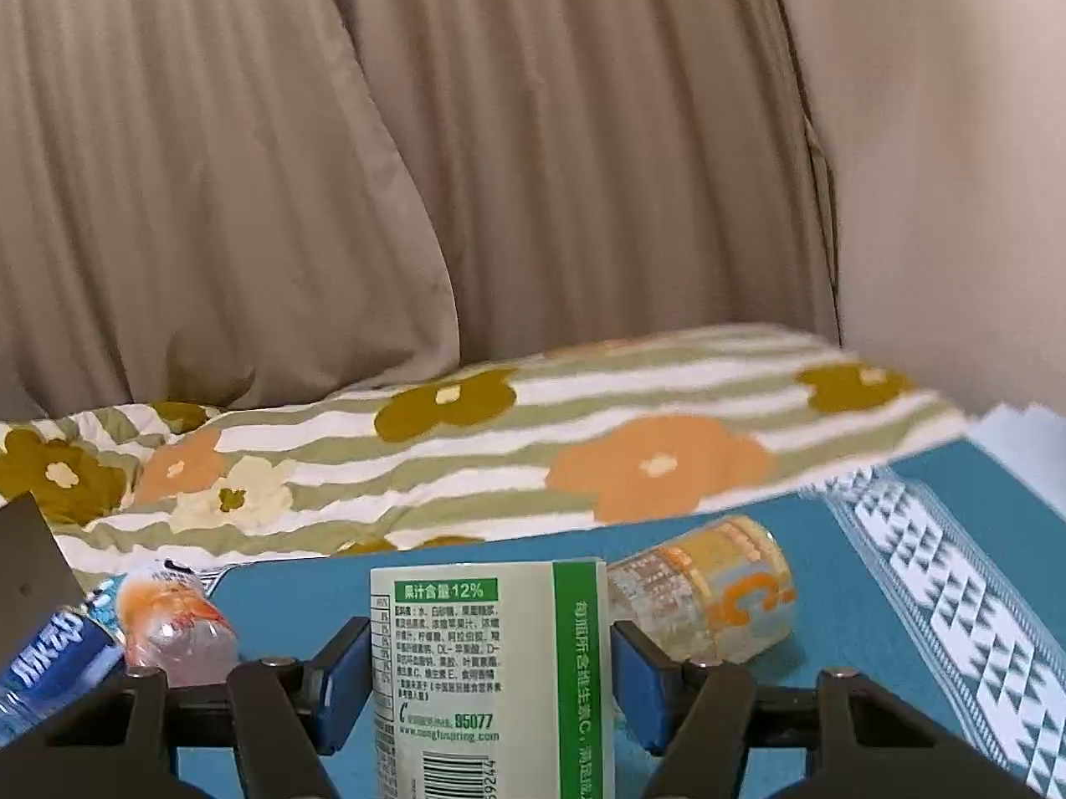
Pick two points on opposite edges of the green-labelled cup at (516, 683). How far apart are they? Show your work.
Physical size ≈ 4.7 cm
Edges: (372, 687), (609, 681)
Apparent size = sqrt((609 - 372)^2 + (687 - 681)^2) = 237 px
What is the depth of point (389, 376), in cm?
135.1
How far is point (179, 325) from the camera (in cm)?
139.7
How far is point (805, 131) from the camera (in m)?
1.050
